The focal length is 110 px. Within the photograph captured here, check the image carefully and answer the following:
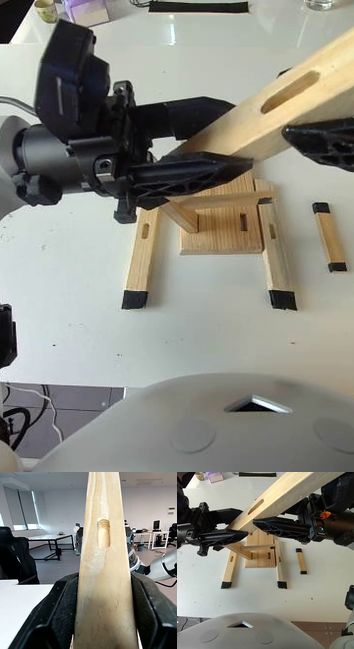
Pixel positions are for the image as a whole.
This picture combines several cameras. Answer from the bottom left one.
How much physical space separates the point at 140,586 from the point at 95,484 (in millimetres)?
110

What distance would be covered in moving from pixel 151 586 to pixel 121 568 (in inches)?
0.89

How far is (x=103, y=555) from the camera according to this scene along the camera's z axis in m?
0.083

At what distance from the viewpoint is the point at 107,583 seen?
0.074 m

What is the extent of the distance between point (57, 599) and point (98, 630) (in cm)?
3.0

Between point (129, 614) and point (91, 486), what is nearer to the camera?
point (129, 614)

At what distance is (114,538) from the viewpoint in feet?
0.292

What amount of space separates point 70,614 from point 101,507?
3.62 inches

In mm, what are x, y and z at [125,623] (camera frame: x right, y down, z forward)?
(22, 38, 63)

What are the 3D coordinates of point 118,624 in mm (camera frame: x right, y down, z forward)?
(18, 38, 63)

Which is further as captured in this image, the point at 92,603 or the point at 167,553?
the point at 167,553

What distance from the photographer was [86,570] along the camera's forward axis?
0.263 ft

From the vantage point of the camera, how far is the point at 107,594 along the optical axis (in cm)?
7.1

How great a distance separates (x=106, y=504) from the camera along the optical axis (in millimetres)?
106

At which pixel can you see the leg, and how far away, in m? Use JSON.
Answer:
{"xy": [105, 564], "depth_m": 0.080}

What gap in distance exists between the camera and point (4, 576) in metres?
0.961

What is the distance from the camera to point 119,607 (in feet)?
0.219

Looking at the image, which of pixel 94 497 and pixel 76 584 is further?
pixel 94 497
